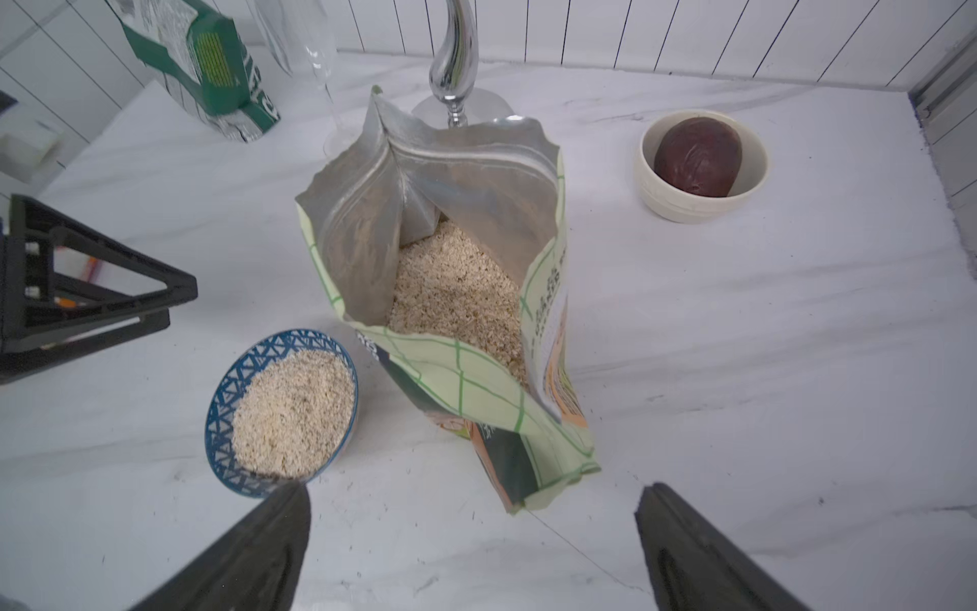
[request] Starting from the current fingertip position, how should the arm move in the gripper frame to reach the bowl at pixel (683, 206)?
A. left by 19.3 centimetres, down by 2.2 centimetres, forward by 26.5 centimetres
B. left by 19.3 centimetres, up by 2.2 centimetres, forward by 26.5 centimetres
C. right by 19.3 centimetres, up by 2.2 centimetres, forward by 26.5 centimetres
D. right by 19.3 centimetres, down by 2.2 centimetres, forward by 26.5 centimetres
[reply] C.
